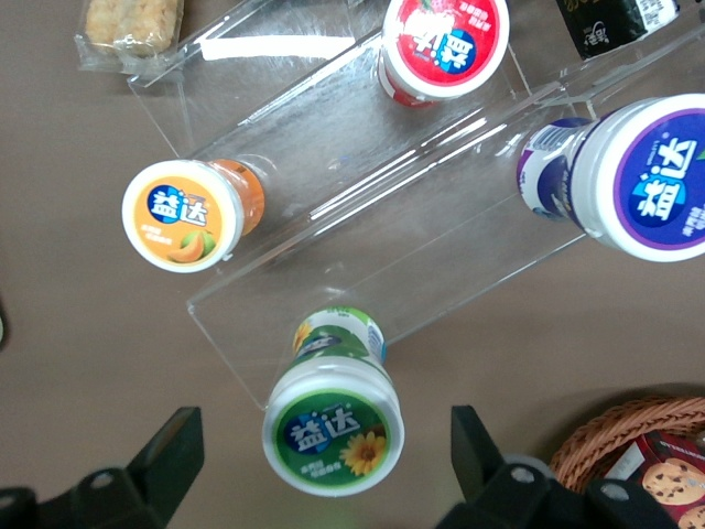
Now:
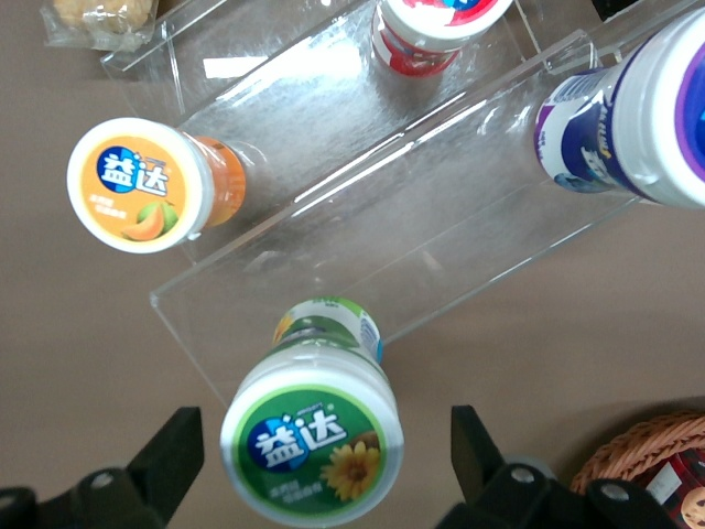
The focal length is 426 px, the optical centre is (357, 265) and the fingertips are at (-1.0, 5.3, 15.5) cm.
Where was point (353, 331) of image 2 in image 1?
[362, 339]
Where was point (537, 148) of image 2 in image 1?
[518, 183]
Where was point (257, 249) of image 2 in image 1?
[279, 265]
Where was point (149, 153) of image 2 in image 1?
[191, 191]
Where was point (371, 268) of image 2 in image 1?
[377, 279]
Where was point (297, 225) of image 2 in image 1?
[314, 246]
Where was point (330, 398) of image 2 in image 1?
[348, 399]
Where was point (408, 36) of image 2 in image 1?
[409, 91]
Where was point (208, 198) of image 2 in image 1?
[239, 224]
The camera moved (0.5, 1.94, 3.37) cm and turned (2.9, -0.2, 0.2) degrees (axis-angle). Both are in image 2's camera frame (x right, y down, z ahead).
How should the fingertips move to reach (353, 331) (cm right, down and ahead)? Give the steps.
In image 1: (362, 339)
Lens distortion: small
With the camera's turn undone = (362, 339) rotated by (-2.9, 0.2, -0.2) degrees = (364, 361)
Disparity in y = 361 - 331 = 30 px
Pixels from centre = 361 - 265 = 96 px
Depth = (focal length × move down - pixels from centre × move ahead) / disparity = (426 × 1.94 - 96 × 3.37) / 30 = (826.44 - 323.52) / 30 = 502.92 / 30 = 16.8 cm
Right of the camera = (x - centre x) × depth / focal length = (353 - 357) × 16.8 / 426 = -0.2 cm
Down from the camera = (y - centre y) × depth / focal length = (331 - 265) × 16.8 / 426 = 2.6 cm
Offset = (right, down, depth) - fingertips = (-0.2, 2.6, 16.8) - (-1.0, 5.3, 15.5) = (0.8, -2.7, 1.3) cm
Would closing now pinch that exact spot? no
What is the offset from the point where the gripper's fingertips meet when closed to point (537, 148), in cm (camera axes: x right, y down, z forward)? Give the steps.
In image 1: (518, 183)
Lens distortion: small
With the camera's turn undone = (518, 183) rotated by (-2.9, 0.2, -0.2) degrees = (518, 205)
Disparity in y = 205 - 148 = 57 px
Pixels from centre = 205 - 265 = -60 px
Depth = (focal length × move down - pixels from centre × move ahead) / disparity = (426 × 1.94 - (-60) × 3.37) / 57 = (826.44 - (-202.2)) / 57 = 1028.64 / 57 = 18.0 cm
Right of the camera = (x - centre x) × depth / focal length = (537 - 357) × 18.0 / 426 = 7.6 cm
Down from the camera = (y - centre y) × depth / focal length = (148 - 265) × 18.0 / 426 = -4.9 cm
Offset = (right, down, depth) - fingertips = (7.6, -4.9, 18.0) - (-1.0, 5.3, 15.5) = (8.6, -10.2, 2.5) cm
Would closing now pinch that exact spot? no
